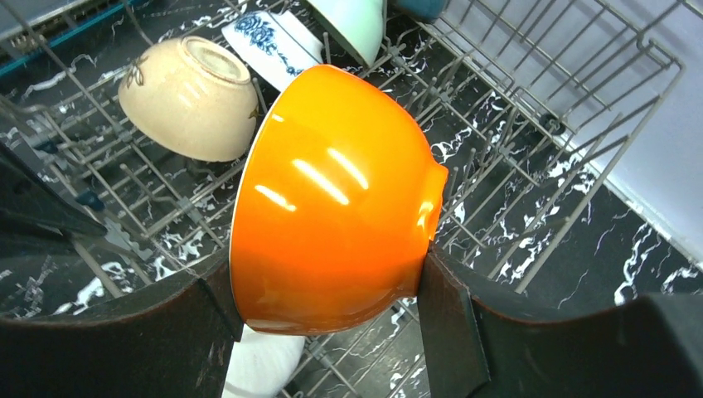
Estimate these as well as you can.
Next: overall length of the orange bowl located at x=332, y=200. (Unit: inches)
It's about 4 inches long.
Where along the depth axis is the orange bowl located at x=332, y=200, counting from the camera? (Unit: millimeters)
Roughly 110 millimeters.
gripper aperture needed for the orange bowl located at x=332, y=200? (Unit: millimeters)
68 millimeters
